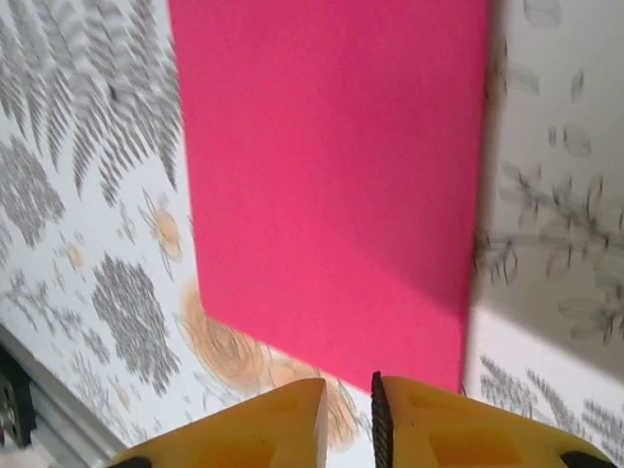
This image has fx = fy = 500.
Where is the pink sheet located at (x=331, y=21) relative to my fingertips, in my own frame in inches? Reply in plain English.
Answer: Roughly 0.2 inches left, 2.5 inches up and 1.9 inches forward.
